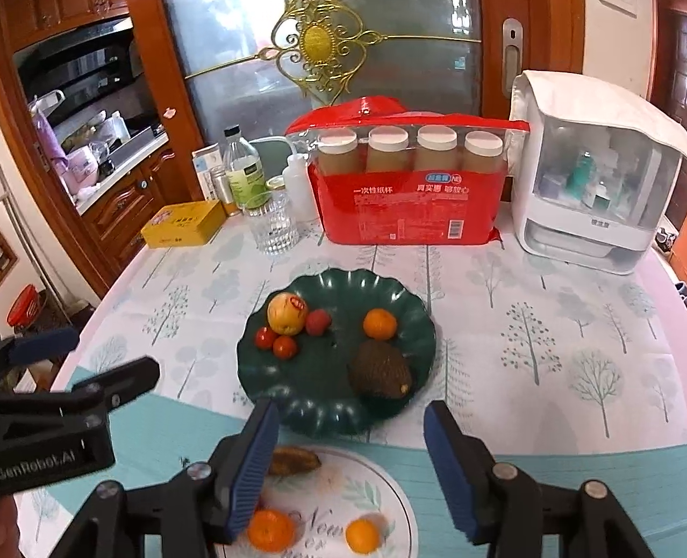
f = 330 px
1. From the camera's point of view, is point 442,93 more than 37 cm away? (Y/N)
Y
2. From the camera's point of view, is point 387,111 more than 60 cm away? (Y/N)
N
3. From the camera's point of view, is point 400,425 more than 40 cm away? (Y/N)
N
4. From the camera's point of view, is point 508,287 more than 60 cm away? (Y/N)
N
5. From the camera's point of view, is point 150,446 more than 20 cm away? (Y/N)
Y
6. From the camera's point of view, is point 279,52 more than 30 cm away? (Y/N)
Y
